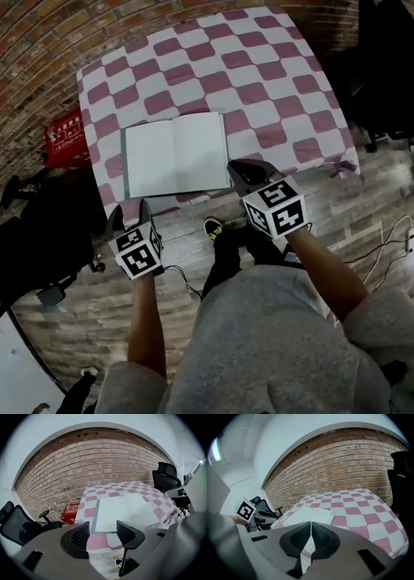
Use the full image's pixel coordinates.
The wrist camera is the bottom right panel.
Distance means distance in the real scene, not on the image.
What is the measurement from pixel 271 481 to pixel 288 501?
2.474 feet

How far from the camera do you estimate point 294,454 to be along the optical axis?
1.800 feet

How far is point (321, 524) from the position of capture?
0.291ft

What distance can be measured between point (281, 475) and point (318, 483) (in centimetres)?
74.5

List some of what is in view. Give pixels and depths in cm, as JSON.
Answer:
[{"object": "notebook", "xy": [307, 517], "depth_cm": 28.4}]

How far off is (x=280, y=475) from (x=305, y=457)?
62.8cm

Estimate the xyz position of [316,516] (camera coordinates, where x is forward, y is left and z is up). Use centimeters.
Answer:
(26.7, -3.0, -11.1)

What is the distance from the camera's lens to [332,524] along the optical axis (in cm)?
20.2

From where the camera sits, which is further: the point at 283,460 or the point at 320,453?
the point at 283,460

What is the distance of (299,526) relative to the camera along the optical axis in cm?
7.8

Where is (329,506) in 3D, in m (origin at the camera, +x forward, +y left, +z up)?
(0.334, -0.128, -0.065)

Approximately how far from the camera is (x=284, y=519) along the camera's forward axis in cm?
33.8

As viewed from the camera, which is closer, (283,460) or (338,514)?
(338,514)

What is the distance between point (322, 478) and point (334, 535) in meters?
0.582

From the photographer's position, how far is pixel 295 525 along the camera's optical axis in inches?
3.15

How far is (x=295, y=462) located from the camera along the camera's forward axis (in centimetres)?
59.7

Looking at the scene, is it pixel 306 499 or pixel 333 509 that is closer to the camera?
pixel 333 509

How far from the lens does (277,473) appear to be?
2.799 ft
